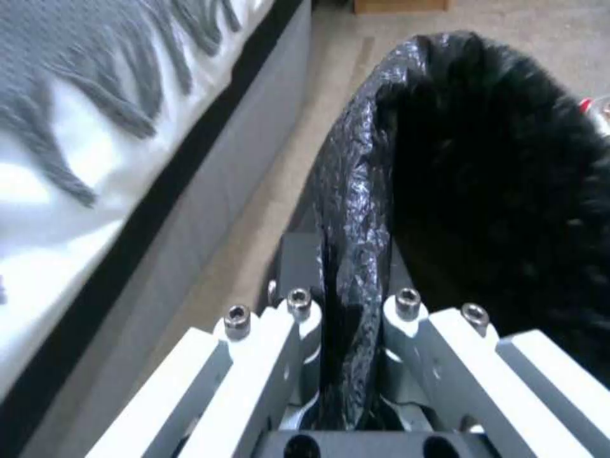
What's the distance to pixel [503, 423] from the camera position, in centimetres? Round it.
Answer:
Estimated at 6 centimetres.
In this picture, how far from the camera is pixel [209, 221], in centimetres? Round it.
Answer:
Close to 66 centimetres.
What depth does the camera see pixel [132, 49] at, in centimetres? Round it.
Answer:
Depth: 34 centimetres.
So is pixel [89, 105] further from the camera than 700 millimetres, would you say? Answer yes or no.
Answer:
no
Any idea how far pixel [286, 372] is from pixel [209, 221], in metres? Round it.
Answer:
~0.61 metres
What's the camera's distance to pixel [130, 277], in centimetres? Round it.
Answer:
Estimated at 48 centimetres.
